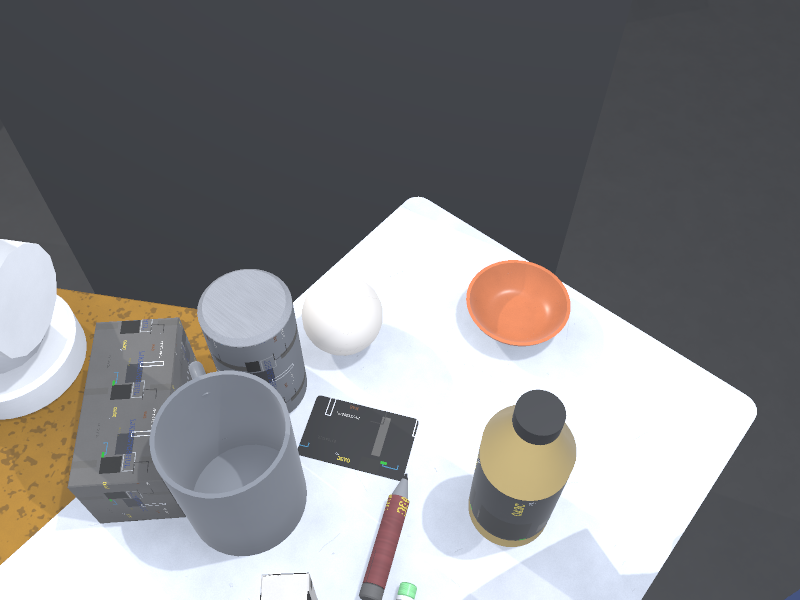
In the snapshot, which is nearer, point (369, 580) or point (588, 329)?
point (369, 580)

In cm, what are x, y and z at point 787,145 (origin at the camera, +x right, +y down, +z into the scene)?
(101.2, -40.3, 203.0)

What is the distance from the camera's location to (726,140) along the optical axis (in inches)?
80.30

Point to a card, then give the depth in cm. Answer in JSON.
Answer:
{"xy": [358, 437], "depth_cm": 61.5}

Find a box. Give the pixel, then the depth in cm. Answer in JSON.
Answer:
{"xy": [126, 417], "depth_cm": 54.5}

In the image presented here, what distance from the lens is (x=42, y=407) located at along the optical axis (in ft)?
2.05

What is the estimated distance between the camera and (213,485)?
0.59 metres

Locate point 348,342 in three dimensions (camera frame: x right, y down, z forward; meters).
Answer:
(-0.041, 0.034, 0.617)

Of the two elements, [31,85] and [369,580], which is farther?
[31,85]

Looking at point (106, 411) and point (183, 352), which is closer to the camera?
point (106, 411)

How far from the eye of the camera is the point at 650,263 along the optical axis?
1804mm

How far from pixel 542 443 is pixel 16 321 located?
0.38 meters

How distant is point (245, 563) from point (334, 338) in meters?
0.18

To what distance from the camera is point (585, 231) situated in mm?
1858

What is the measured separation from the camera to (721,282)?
1774 millimetres

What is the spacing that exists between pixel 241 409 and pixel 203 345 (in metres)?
0.13

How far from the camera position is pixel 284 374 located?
0.58 m

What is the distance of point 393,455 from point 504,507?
0.12m

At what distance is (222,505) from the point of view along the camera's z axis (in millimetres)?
478
